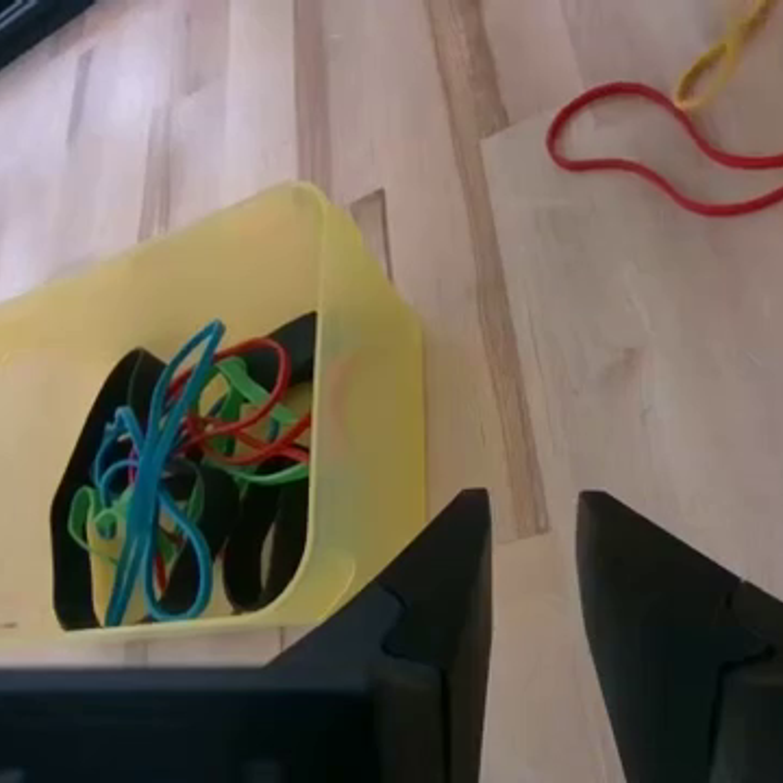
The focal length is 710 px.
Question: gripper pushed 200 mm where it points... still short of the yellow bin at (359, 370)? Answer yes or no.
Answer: no

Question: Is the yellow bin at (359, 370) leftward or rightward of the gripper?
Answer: left

